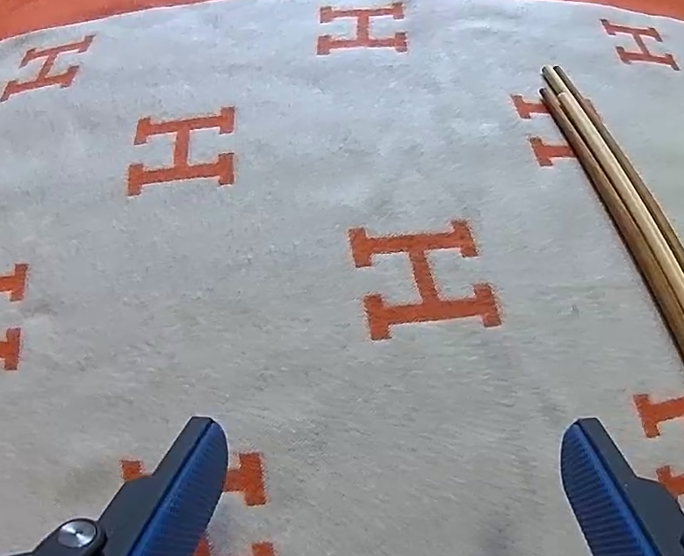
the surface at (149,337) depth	176 mm
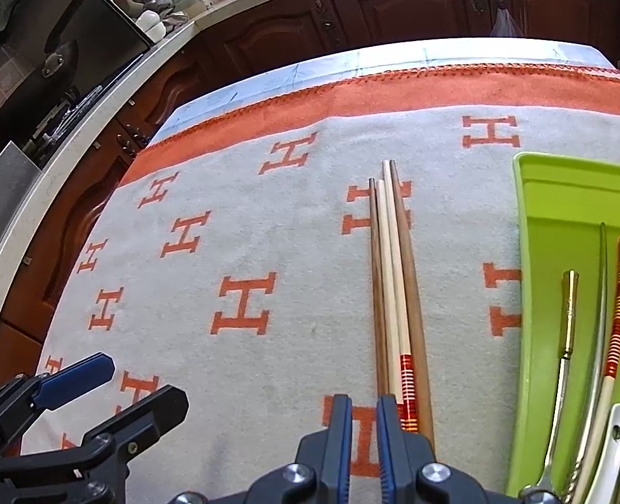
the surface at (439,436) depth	135 mm
